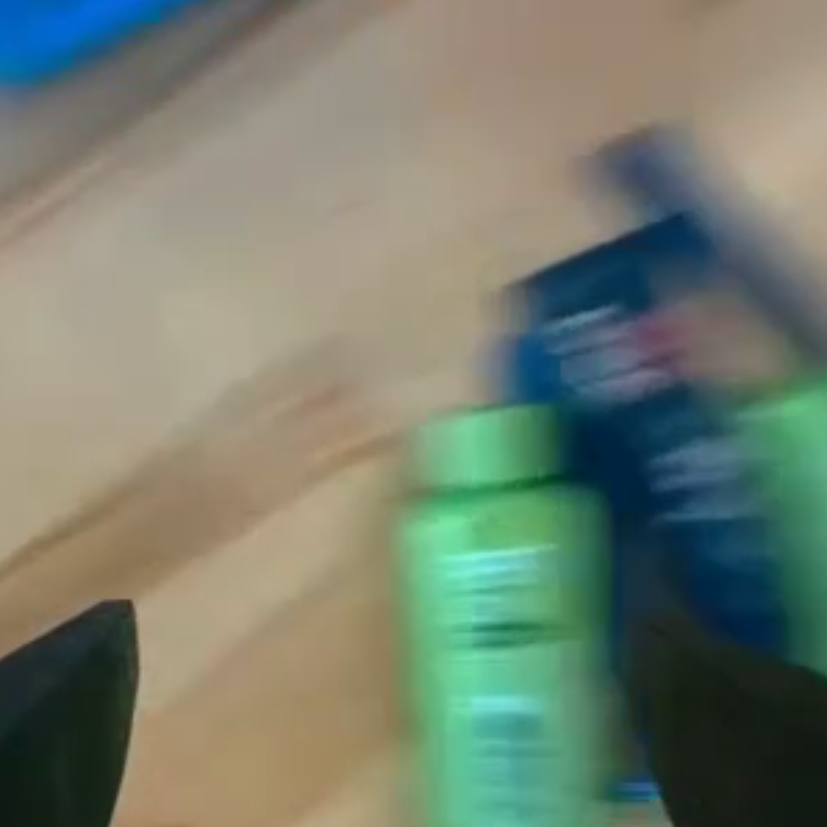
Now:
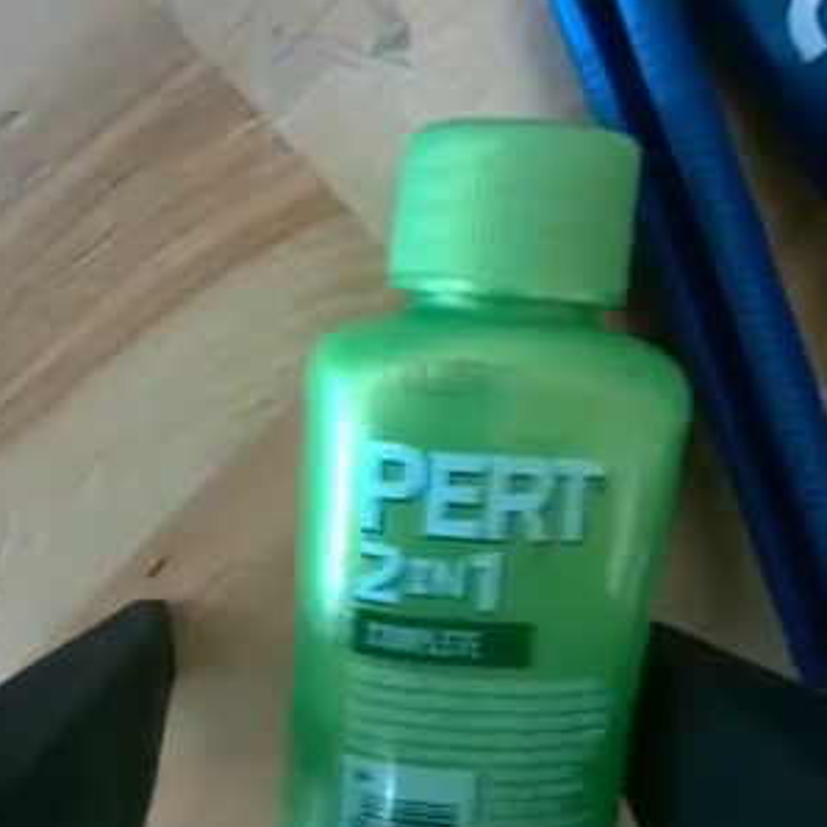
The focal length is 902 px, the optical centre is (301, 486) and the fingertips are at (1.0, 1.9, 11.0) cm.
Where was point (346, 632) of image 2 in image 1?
[450, 641]
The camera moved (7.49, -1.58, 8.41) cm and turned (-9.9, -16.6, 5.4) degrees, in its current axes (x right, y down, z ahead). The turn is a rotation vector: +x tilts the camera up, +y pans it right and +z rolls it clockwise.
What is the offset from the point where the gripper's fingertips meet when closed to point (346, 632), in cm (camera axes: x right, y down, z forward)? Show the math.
Match in image 1: (450, 641)
Lens distortion: small
Corrected for the turn = (450, 641) rotated by (9.9, 16.6, -5.4) degrees = (745, 461)
Parallax in x = 745 - 346 = 399 px
Pixels from centre = 745 - 301 = 444 px
Depth = (focal length × move right - pixels from centre × move ahead) / parallax = (902 × 7.49 - 444 × 8.41) / 399 = (6755.98 - 3734.04) / 399 = 3021.94 / 399 = 7.6 cm
Right of the camera = (x - centre x) × depth / focal length = (346 - 301) × 7.6 / 902 = 0.4 cm
Down from the camera = (y - centre y) × depth / focal length = (632 - 486) × 7.6 / 902 = 1.2 cm
Offset = (right, down, depth) - fingertips = (0.4, 1.2, 7.6) - (1.0, 1.9, 11.0) = (-0.6, -0.7, -3.4) cm
If I closed now, would that point be between the fingertips? maybe
